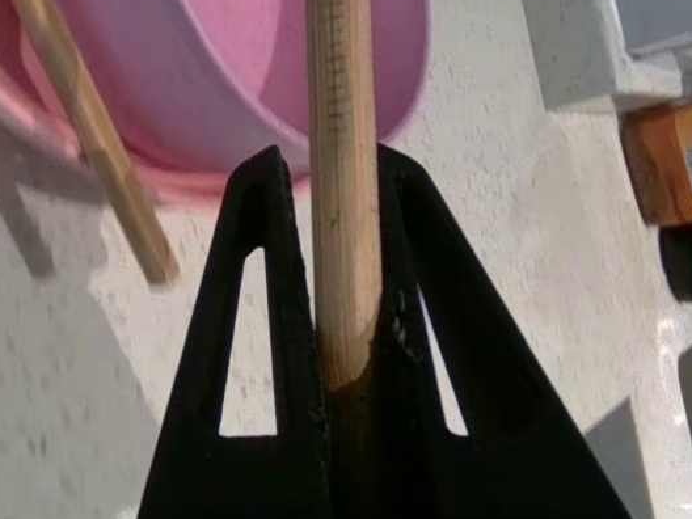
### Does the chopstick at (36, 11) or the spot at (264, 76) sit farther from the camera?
spot at (264, 76)

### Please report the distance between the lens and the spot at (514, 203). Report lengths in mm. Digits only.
407

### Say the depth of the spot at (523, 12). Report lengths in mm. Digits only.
459

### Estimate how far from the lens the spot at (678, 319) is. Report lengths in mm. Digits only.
582

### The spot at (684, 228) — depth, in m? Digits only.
0.570

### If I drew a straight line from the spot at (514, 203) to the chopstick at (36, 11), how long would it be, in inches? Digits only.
11.2

